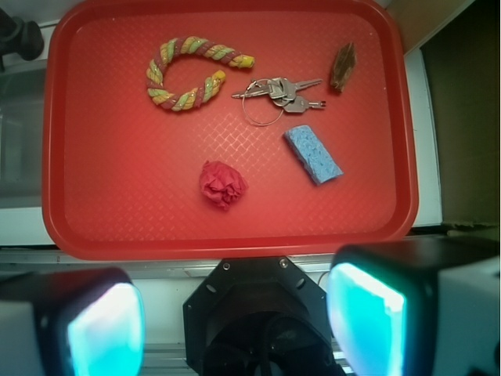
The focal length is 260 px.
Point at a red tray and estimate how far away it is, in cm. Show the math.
Location: (70, 228)
Opposite edges: (44, 130), (411, 130)
Apparent span = 411 - 44 = 367 px
Actual span ≈ 41.4 cm
Distance = focal length · actual span / apparent span = 260 · 41.4 / 367 = 29.3 cm
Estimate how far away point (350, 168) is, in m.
0.290
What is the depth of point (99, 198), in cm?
28.1
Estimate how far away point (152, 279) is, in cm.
28.0
